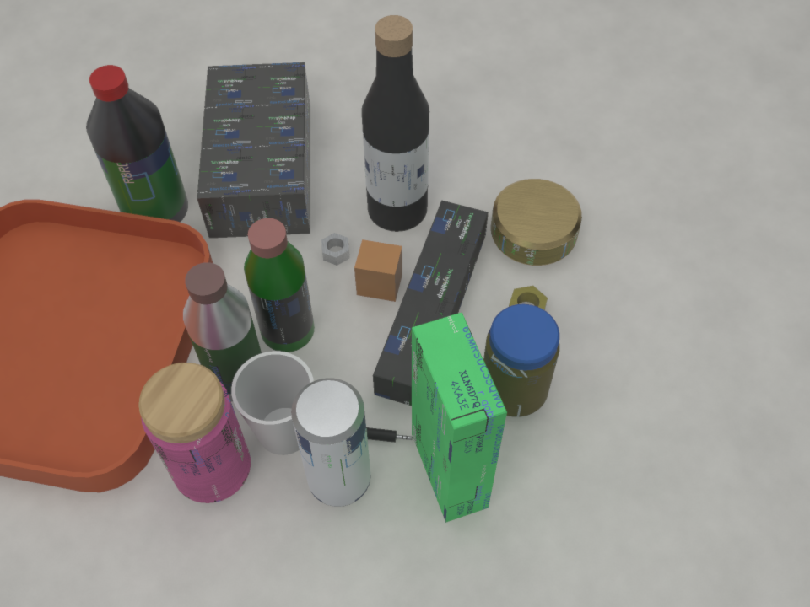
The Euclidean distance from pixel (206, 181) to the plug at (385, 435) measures 11.5 in.
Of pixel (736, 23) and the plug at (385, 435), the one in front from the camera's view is the plug at (385, 435).
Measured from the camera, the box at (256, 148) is 35.7 in away.
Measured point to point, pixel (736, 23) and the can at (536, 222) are 15.9 in apart.
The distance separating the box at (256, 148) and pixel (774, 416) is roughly 20.9 in.
